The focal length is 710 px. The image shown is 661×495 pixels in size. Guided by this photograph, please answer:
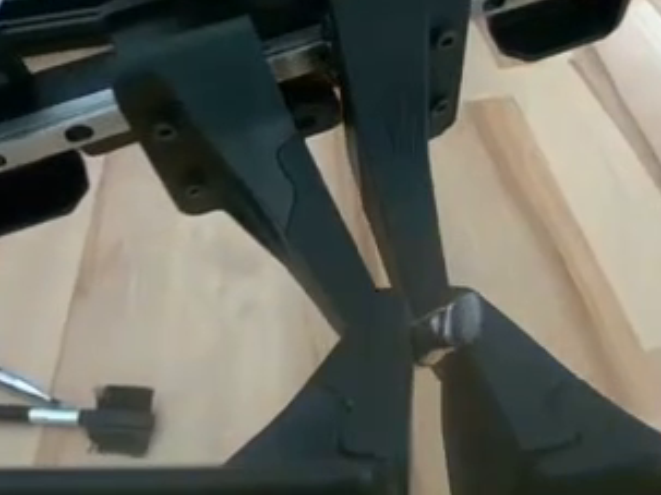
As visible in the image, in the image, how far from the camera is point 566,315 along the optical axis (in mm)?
284

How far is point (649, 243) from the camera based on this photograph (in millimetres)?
305

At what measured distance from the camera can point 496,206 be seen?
0.331 meters

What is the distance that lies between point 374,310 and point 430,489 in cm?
16.5

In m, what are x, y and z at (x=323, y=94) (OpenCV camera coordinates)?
(-0.001, -0.038, 0.173)

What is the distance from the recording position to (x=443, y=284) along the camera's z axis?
0.442ft

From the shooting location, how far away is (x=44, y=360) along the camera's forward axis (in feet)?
0.984

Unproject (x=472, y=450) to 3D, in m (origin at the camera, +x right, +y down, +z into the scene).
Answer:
(0.015, 0.022, 0.078)

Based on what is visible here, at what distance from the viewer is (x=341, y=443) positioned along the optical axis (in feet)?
0.205

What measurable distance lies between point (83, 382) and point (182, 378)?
4.0 centimetres

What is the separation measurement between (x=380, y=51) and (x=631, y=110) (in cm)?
27.4

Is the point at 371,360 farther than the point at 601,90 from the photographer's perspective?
No

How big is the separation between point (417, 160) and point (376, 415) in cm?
8.2

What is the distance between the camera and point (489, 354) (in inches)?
3.21

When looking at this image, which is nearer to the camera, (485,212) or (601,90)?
(485,212)

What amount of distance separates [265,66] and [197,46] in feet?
0.046

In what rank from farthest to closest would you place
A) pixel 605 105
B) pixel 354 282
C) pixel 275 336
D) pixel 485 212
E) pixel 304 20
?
pixel 605 105 → pixel 485 212 → pixel 275 336 → pixel 304 20 → pixel 354 282

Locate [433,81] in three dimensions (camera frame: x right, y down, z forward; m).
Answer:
(0.024, -0.038, 0.160)

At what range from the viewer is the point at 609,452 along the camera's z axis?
0.061 meters

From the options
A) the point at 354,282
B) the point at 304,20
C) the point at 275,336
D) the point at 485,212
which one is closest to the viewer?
the point at 354,282

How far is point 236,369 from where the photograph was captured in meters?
0.285

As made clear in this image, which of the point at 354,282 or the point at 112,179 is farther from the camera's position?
the point at 112,179

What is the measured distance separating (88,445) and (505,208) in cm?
20.3
